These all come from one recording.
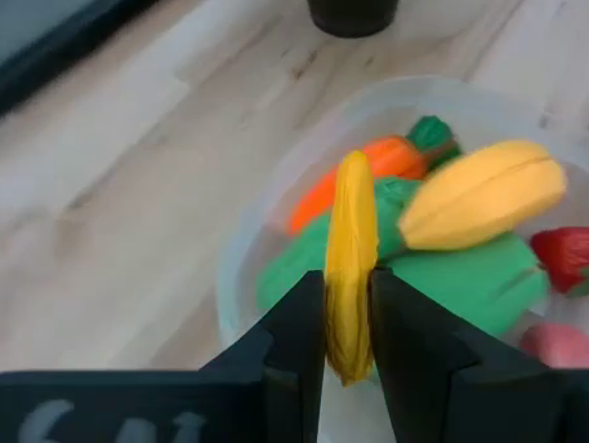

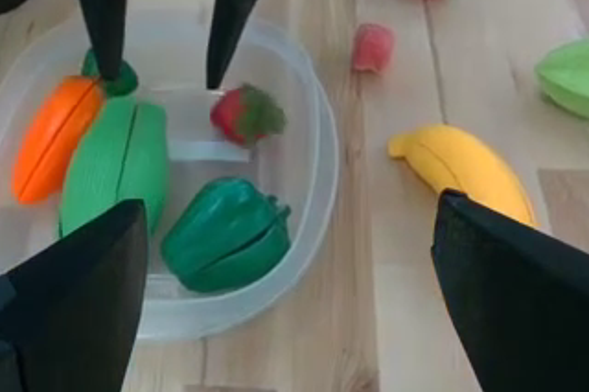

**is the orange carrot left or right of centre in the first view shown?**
Right.

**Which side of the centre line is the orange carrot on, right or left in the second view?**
Left.

